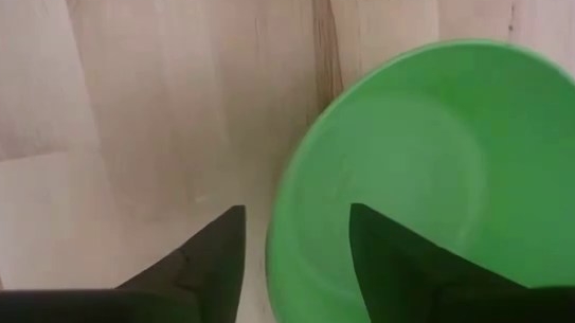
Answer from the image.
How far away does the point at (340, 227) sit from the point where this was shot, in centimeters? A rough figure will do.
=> 14 centimeters
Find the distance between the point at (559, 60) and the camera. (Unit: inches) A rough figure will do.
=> 6 inches
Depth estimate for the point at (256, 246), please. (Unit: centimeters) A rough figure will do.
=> 14 centimeters
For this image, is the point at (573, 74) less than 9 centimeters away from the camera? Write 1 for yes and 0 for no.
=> 0
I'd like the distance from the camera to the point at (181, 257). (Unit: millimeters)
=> 67 millimeters
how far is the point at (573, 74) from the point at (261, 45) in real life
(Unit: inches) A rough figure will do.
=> 6 inches
